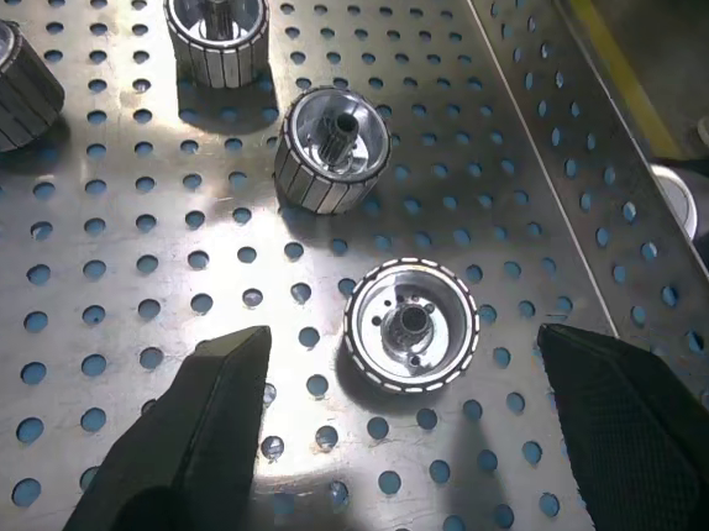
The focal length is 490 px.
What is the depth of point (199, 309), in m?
0.141
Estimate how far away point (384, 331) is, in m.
0.128
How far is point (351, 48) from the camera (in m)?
0.200
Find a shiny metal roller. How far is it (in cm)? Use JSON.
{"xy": [220, 36], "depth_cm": 16.6}
